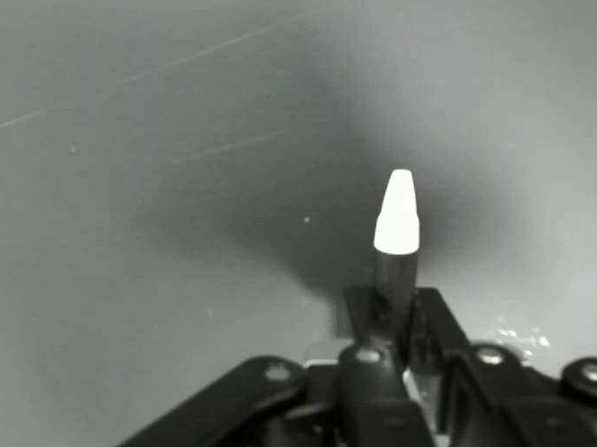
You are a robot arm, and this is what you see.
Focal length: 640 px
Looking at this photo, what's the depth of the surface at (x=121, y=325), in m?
I'd say 0.198 m.
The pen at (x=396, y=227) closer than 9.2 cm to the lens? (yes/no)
No.
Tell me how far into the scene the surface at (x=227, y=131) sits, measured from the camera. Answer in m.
Close to 0.181 m.
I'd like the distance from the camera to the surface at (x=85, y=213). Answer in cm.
It's about 18.8 cm away.
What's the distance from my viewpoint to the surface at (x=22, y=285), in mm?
194 mm.
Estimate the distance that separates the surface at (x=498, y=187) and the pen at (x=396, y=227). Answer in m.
About 0.044 m, straight-line.
